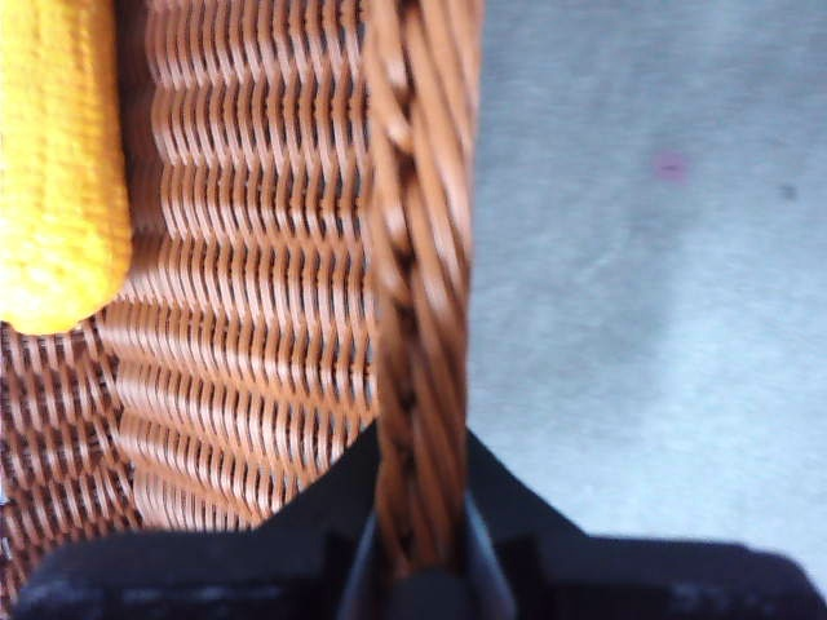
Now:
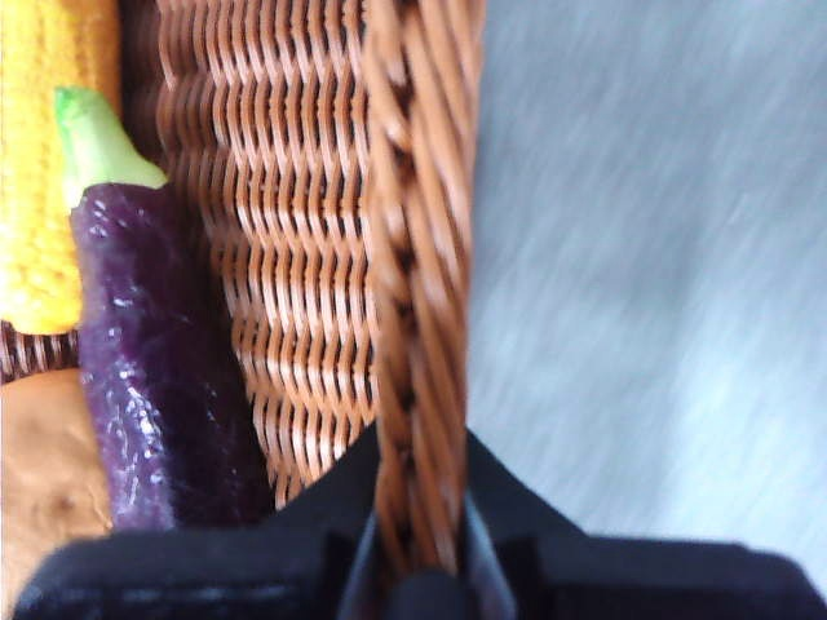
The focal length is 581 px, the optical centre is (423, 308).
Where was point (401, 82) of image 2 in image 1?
moved
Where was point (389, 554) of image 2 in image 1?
on the gripper
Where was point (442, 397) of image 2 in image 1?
moved
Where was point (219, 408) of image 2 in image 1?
moved
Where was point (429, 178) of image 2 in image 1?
moved
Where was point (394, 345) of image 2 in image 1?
moved
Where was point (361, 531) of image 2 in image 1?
on the gripper
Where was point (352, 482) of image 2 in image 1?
on the gripper
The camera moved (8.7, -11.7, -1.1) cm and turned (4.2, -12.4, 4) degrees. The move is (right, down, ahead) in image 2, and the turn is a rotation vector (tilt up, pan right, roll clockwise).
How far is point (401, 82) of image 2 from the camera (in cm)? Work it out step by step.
Match in image 1: it moved, so can't triangulate
Depth by eye ≈ 8.0 cm
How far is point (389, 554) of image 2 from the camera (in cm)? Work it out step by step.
Match in image 1: it moves with the camera, so can't triangulate
Depth by eye ≈ 8.7 cm
